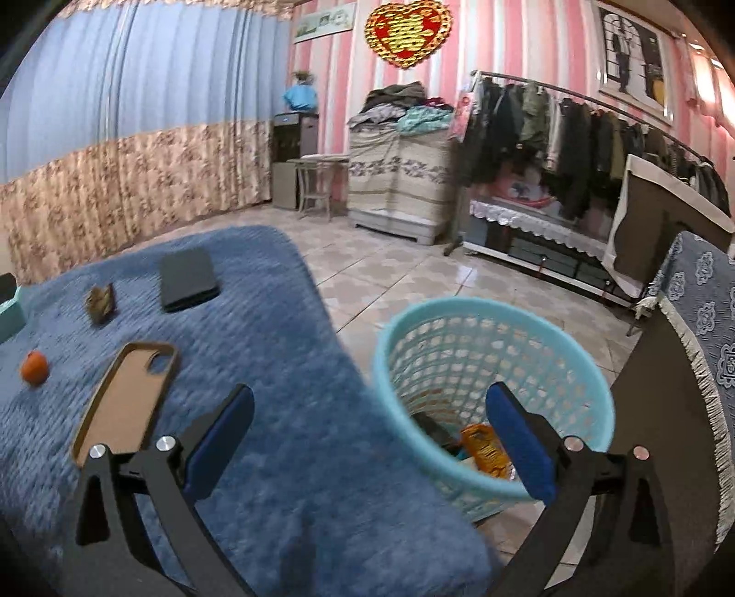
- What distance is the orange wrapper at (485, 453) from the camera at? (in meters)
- 0.33 m
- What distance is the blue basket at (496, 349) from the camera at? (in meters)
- 0.35 m
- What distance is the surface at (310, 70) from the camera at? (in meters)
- 2.22 m
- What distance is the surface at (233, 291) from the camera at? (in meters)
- 0.31 m
